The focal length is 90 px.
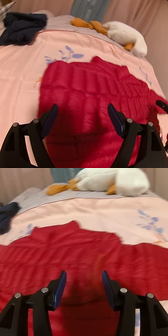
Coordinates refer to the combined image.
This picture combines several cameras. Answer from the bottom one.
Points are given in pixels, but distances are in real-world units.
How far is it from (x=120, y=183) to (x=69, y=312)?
53.1 cm

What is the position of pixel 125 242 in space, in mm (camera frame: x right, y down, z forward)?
(114, -25, 241)

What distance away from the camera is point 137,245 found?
0.654ft

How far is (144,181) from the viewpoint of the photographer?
0.338 metres

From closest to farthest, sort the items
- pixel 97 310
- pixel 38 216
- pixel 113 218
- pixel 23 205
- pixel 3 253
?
1. pixel 97 310
2. pixel 3 253
3. pixel 113 218
4. pixel 38 216
5. pixel 23 205

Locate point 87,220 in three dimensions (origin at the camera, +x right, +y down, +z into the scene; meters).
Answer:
(0.014, -0.115, 0.335)

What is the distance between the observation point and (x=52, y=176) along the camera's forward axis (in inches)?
31.32

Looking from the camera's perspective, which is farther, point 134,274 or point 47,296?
point 134,274

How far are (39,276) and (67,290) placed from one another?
0.071 metres

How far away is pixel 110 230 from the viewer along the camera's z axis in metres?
0.283

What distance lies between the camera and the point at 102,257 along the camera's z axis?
0.614ft

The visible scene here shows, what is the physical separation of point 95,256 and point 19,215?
0.506m

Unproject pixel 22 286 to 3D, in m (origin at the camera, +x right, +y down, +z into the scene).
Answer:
(-0.130, 0.076, 0.160)

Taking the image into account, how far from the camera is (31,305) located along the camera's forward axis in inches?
2.47

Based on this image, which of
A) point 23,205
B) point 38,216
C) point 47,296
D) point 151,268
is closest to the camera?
point 47,296

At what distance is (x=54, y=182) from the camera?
862mm

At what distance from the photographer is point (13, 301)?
2.13 inches

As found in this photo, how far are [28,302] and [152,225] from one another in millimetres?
422

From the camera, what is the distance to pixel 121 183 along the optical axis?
350 millimetres

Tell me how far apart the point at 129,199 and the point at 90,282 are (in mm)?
433

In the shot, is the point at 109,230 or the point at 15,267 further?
the point at 109,230

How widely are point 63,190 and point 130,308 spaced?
0.800 m

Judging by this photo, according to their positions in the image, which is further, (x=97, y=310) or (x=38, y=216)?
(x=38, y=216)
